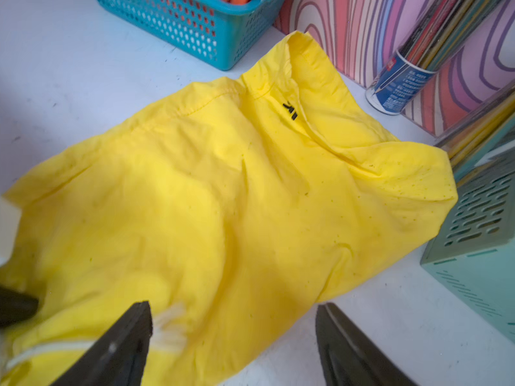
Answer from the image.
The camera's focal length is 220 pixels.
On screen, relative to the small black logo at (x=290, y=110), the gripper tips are lower.
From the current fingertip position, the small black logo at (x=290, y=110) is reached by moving 6.7 cm to the right, 4.9 cm up and 25.9 cm forward.
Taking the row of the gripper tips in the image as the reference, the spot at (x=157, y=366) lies below it.
